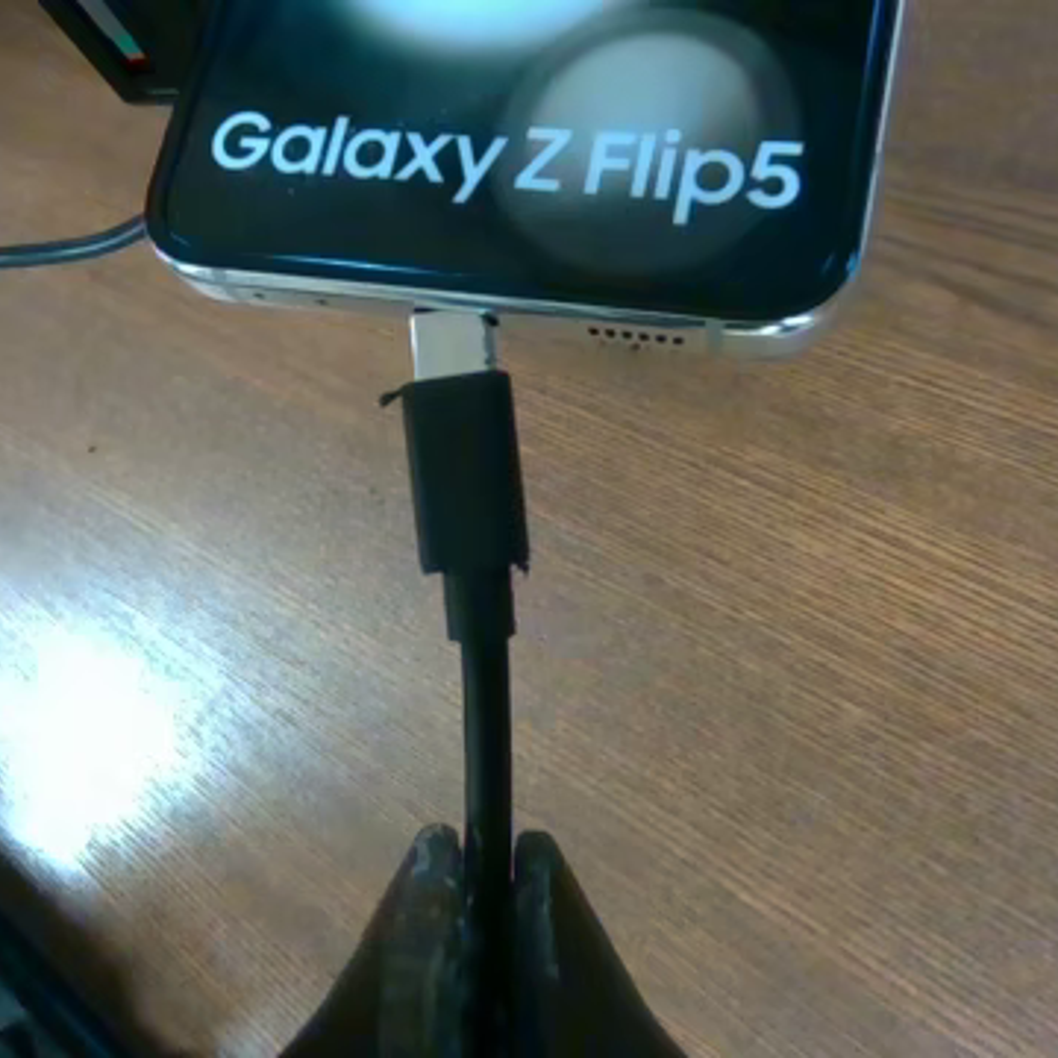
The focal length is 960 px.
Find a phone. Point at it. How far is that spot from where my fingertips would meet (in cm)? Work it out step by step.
Where the fingertips would meet: pixel (498, 876), depth ≈ 9.5 cm
Phone: pixel (524, 160), depth ≈ 8.8 cm
Forward = object depth - fingertip depth = 8.8 - 9.5 = -0.7 cm
Right of the fingertips ≈ 0.2 cm
Down from the fingertips ≈ -6.9 cm
Total distance = √(forward² + right² + down²) = √((-0.7)² + 0.2² + (-6.9)²) = 6.9 cm
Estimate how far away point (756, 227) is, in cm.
8.3
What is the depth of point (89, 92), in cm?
46.4
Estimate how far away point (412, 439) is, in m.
0.093
